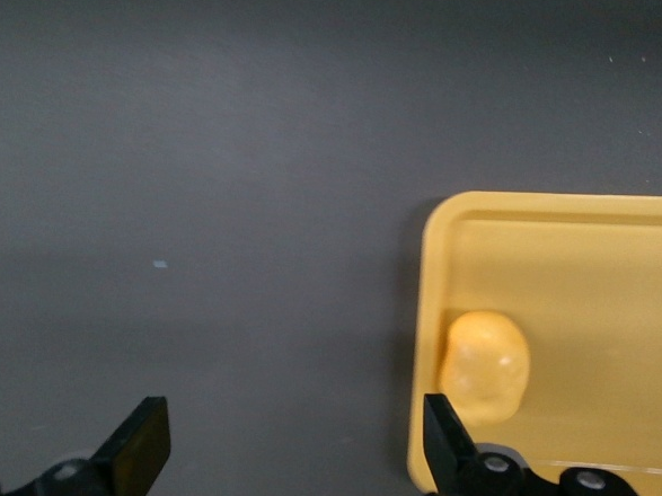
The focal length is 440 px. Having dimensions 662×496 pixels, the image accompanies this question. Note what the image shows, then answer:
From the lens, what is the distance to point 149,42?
0.363m

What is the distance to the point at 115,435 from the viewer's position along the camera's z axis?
0.395ft

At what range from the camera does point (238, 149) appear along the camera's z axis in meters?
0.370

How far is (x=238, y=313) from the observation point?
0.393 m

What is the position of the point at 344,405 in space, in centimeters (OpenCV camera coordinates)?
(1.2, 14.5, 39.8)

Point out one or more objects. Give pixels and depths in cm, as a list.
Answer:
- potato [484,366]: 32.4 cm
- tray [571,242]: 35.6 cm

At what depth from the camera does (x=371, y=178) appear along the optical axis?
365 millimetres

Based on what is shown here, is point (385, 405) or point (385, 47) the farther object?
point (385, 405)

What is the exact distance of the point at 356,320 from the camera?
0.385 meters

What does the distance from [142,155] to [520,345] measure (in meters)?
0.346

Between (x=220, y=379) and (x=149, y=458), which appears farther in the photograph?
(x=220, y=379)

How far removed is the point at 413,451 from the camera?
1.216 feet

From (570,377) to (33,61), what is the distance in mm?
536

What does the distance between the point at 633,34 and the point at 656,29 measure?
0.052ft

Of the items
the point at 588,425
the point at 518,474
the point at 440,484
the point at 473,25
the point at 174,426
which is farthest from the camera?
the point at 174,426

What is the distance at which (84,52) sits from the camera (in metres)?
0.369

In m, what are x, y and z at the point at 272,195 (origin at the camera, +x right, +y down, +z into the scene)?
(-0.050, -0.045, 0.374)

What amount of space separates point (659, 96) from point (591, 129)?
0.052 m
